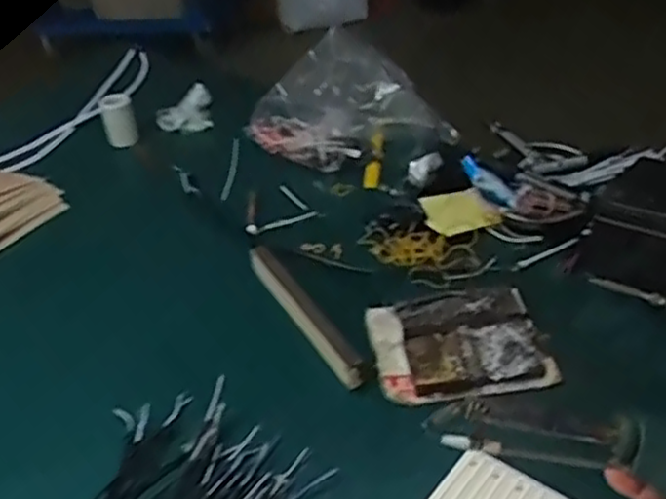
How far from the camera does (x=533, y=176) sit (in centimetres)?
71.2

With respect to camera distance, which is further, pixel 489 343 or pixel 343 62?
pixel 343 62

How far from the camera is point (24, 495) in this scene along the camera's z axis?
66.1cm

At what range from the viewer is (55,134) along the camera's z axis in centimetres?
96.2

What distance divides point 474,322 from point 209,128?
20.00 inches

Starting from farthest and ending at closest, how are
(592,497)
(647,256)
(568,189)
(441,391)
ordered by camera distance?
(568,189) → (647,256) → (441,391) → (592,497)

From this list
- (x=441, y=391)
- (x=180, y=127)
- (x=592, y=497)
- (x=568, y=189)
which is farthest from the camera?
(x=180, y=127)

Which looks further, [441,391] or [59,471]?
[59,471]

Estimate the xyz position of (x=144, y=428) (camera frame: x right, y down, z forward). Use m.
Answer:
(-0.154, 0.147, 0.570)

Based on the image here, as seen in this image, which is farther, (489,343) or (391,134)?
(391,134)

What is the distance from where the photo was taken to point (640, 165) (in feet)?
2.343

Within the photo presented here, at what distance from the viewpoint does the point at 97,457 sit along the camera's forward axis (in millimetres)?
690

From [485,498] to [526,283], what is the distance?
27.4 centimetres

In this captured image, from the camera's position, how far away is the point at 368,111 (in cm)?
86.4

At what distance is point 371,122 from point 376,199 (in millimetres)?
132

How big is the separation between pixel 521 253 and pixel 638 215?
142 mm

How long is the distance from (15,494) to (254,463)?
11.07 inches

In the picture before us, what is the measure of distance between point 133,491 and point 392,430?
205 mm

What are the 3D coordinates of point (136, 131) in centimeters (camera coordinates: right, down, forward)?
(-27.1, -16.3, 95.7)

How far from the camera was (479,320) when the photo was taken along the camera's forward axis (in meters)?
0.629

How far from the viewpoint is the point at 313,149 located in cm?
86.7

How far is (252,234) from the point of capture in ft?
2.545

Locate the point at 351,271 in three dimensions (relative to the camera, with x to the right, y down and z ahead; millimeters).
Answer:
(19, 22, 714)
